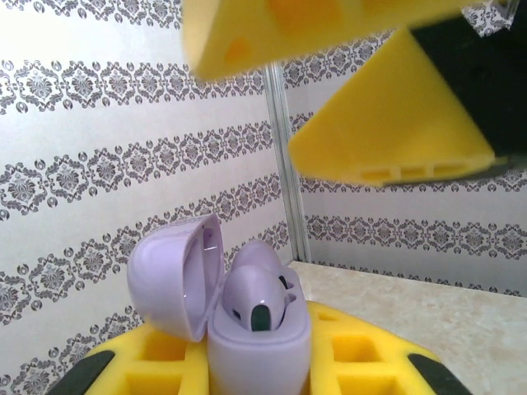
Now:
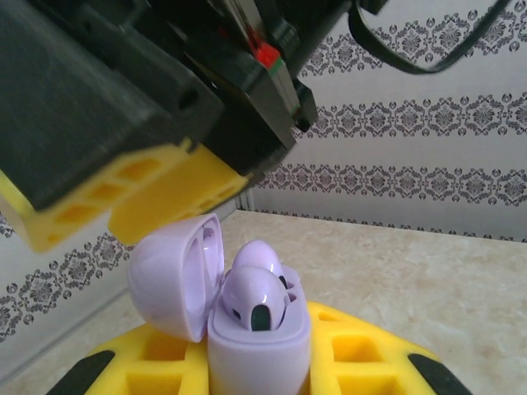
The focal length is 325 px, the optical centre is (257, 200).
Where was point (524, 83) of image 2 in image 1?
out of view
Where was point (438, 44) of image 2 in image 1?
hidden
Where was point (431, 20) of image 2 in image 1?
hidden
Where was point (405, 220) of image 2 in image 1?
[474, 278]
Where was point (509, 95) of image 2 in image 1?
out of view
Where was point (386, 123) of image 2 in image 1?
hidden
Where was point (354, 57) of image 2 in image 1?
hidden
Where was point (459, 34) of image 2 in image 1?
hidden
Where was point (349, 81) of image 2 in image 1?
hidden
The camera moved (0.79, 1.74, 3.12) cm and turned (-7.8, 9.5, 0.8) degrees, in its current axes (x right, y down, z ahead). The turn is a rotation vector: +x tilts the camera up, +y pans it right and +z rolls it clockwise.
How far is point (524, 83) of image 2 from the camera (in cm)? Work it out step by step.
In image 1: out of view, so can't triangulate
Depth by eye ≈ 51.4 cm
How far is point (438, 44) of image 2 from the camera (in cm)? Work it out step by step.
In image 1: hidden, so can't triangulate
Depth by eye ≈ 55.1 cm
